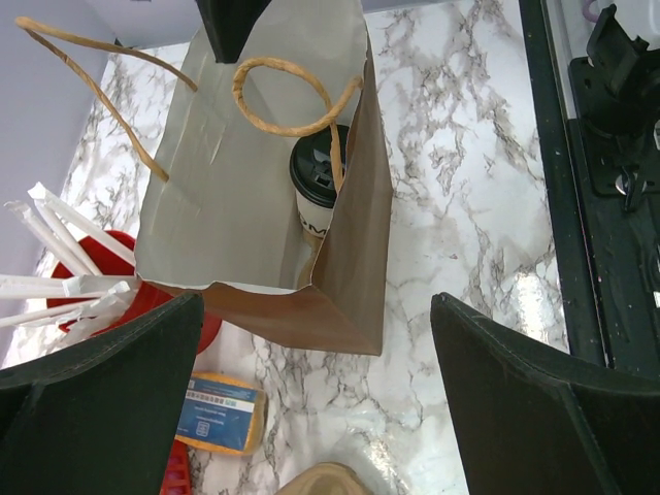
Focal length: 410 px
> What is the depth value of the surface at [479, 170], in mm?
The picture puts the surface at [479, 170] at a depth of 497 mm.
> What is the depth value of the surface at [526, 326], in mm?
The picture puts the surface at [526, 326] at a depth of 421 mm.
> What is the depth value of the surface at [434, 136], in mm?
The picture puts the surface at [434, 136] at a depth of 528 mm.
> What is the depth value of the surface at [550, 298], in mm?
The picture puts the surface at [550, 298] at a depth of 425 mm.
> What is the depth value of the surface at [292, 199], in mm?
The picture puts the surface at [292, 199] at a depth of 442 mm.
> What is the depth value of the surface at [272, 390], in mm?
The picture puts the surface at [272, 390] at a depth of 454 mm.
